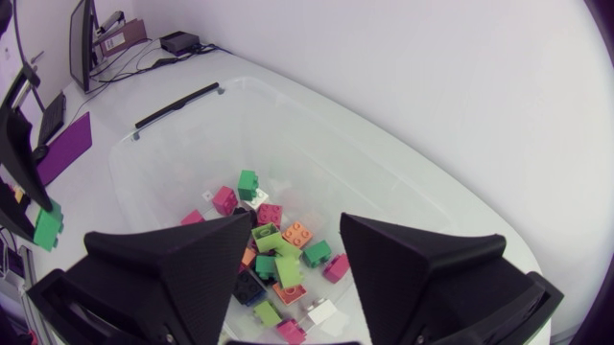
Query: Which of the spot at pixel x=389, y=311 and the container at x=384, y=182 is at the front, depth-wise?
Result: The spot at pixel x=389, y=311
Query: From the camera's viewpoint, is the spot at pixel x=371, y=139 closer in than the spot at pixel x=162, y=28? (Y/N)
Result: Y
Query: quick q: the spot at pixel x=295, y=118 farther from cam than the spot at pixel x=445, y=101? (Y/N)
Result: N
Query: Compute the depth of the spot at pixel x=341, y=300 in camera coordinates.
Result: 24.5 cm
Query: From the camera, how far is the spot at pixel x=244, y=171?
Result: 30.5 cm
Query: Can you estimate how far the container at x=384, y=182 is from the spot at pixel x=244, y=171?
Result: 20.0 cm
